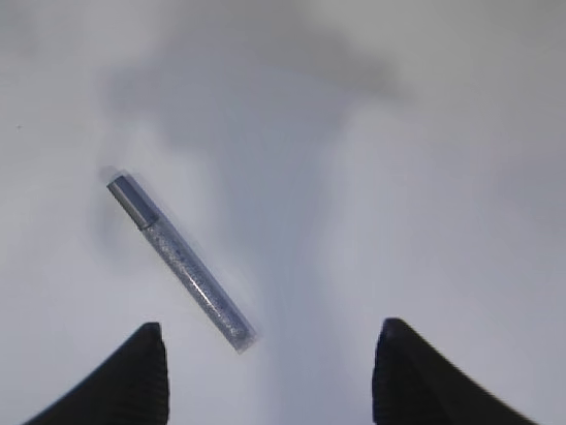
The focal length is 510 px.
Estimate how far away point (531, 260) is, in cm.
34.5
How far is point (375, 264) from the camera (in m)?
0.330
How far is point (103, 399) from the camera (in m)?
0.083
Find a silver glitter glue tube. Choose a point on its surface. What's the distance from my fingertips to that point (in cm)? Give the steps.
Where the fingertips would meet: at (268, 335), depth ≈ 12.1 cm
Silver glitter glue tube: at (158, 230), depth ≈ 29.8 cm
Forward = object depth - fingertip depth = 29.8 - 12.1 = 17.7 cm
Right of the fingertips ≈ -6.7 cm
Down from the fingertips ≈ -2.5 cm
Distance = √(forward² + right² + down²) = √(17.7² + (-6.7)² + (-2.5)²) = 19.1 cm
